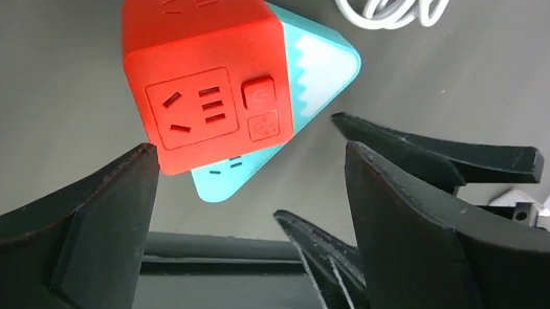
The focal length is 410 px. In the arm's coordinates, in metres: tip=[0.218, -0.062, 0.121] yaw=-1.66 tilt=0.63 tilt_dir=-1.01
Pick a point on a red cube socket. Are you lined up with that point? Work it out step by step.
Red cube socket: pixel (205, 70)
Going straight down, the gripper lands at: (225, 125)
Gap right in the image ≈ -0.006 m
Gap up in the image ≈ 0.025 m
Image right, in the arm's axes = (cos(yaw), sin(yaw)) = (cos(-1.66), sin(-1.66)) = (-0.089, -0.996)
Image up, in the arm's axes = (-sin(yaw), cos(yaw)) = (0.996, -0.089)
Move = gap right × image right + gap up × image up = -0.006 × (-0.089, -0.996) + 0.025 × (0.996, -0.089) = (0.025, 0.004) m
Target = tip + move = (0.218, -0.062) + (0.025, 0.004) = (0.243, -0.058) m
Distance to move = √(0.025² + 0.004²) = 0.025 m
Lined up (within 0.02 m)? 0.025 ≥ 0.02, so no
